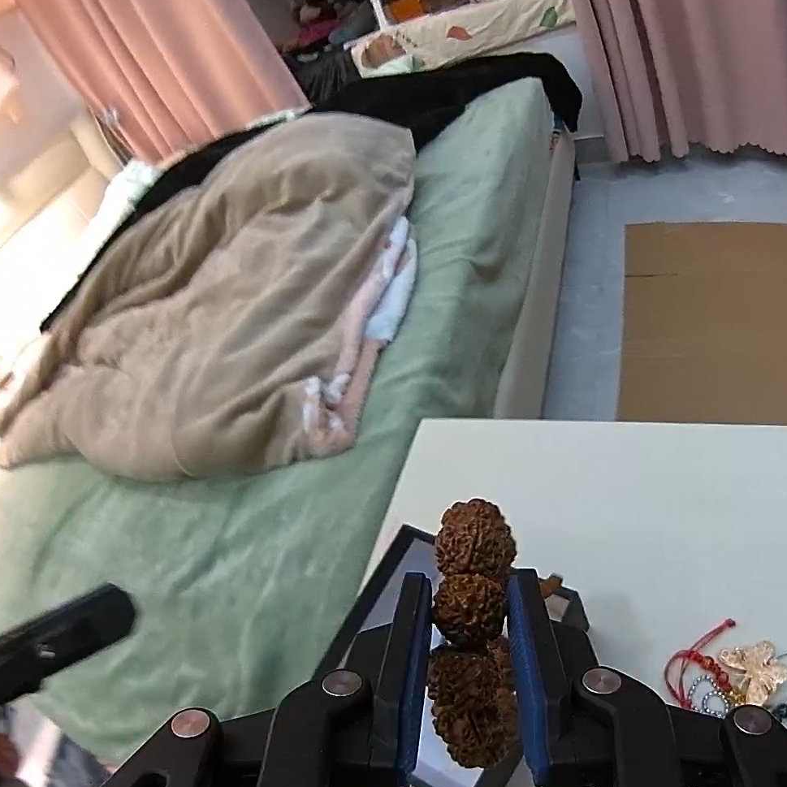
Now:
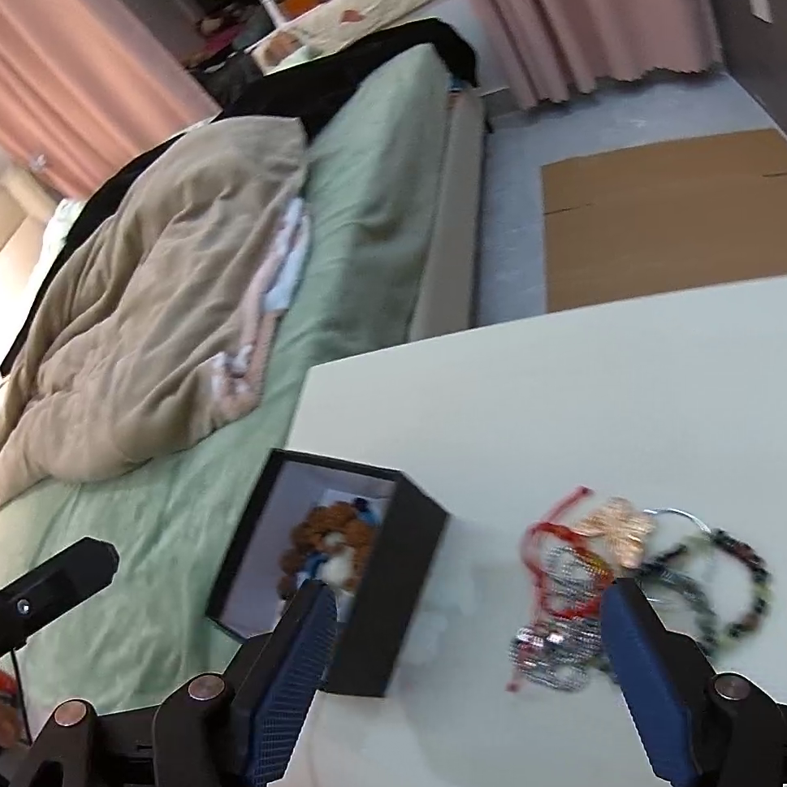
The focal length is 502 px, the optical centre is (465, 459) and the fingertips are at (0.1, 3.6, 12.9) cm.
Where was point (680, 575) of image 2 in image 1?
out of view
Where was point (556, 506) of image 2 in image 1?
[704, 636]
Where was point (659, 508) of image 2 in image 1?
out of view
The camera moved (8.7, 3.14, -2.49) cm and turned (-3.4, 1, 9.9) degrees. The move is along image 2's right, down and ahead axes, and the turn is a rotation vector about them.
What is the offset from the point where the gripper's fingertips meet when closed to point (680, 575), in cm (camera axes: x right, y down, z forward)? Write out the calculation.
Match in image 1: out of view, so can't triangulate
Estimated depth ≈ 21.8 cm
Right of the camera ≈ 10.2 cm
Down from the camera ≈ 5.5 cm
From the fingertips = (right, down, depth) − fingertips = (10.2, 5.5, 21.8) − (0.1, 3.6, 12.9) = (10.1, 1.9, 8.9) cm
Between the fingers? no
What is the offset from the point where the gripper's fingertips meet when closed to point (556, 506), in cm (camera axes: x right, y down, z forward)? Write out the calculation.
Match in image 1: (704, 636)
Lens distortion: too large to triangulate
Estimated depth ≈ 26.7 cm
Right of the camera = (x − centre x) × depth / focal length = (556 − 465) × 26.7 / 502 = 4.8 cm
Down from the camera = (y − centre y) × depth / focal length = (506 − 459) × 26.7 / 502 = 2.5 cm
From the fingertips = (right, down, depth) − fingertips = (4.8, 2.5, 26.7) − (0.1, 3.6, 12.9) = (4.7, -1.1, 13.8) cm
Between the fingers? no
